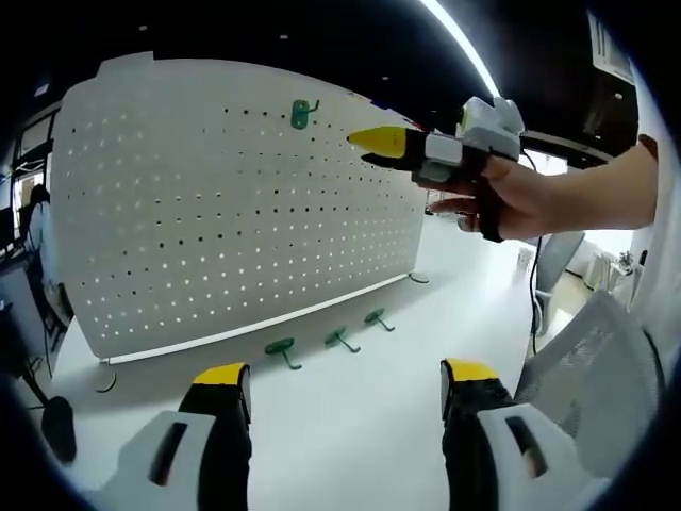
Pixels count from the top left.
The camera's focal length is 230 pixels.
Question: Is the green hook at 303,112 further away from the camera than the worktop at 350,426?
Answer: Yes

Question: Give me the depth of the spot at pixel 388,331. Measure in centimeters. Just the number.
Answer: 35.6

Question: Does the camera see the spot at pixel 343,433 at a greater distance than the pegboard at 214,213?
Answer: No

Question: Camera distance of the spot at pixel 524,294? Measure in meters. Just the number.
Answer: 0.516

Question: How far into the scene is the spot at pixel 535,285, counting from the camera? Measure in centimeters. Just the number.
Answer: 55.2

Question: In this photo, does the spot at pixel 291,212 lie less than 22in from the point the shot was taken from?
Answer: Yes

